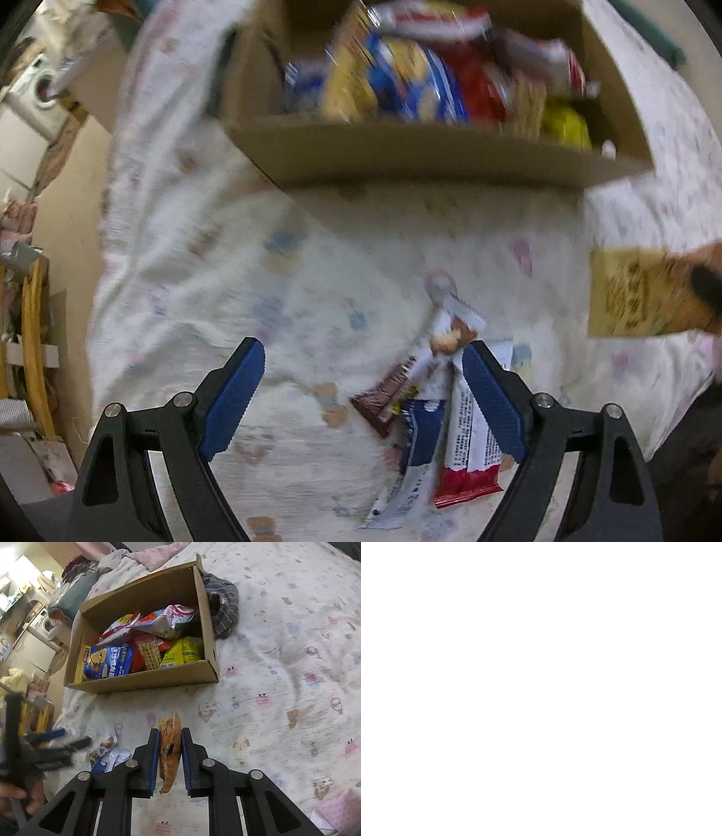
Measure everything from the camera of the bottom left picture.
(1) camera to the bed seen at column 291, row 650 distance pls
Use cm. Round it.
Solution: 21 centimeters
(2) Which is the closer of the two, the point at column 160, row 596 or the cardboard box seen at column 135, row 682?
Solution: The cardboard box seen at column 135, row 682
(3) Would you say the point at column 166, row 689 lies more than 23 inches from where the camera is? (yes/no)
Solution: No
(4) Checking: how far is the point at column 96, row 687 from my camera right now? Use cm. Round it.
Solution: 25 centimeters
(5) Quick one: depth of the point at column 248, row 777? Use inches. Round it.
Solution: 3 inches
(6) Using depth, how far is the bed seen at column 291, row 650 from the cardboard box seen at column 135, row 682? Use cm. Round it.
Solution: 26 centimeters
